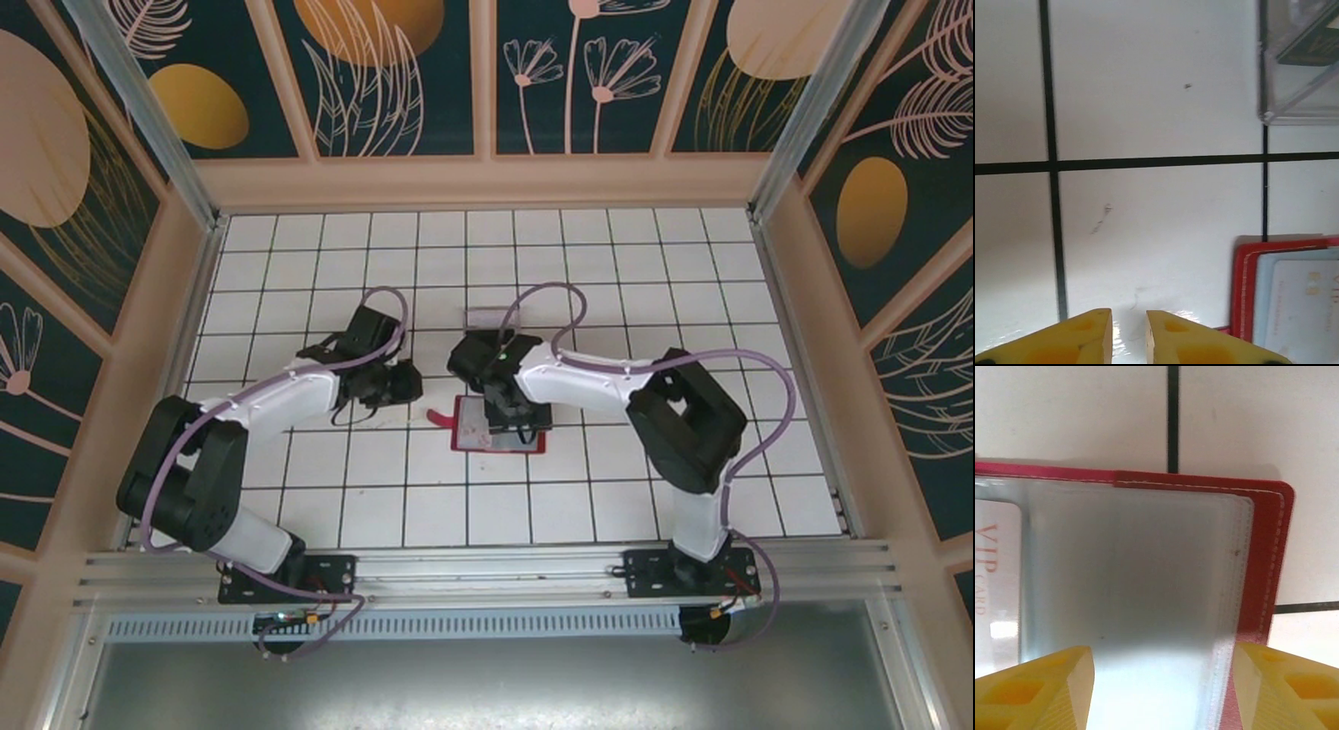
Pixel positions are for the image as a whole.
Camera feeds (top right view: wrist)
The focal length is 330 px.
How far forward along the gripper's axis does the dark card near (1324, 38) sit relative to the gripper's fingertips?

8.7 cm.

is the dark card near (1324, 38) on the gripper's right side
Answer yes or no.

Yes.

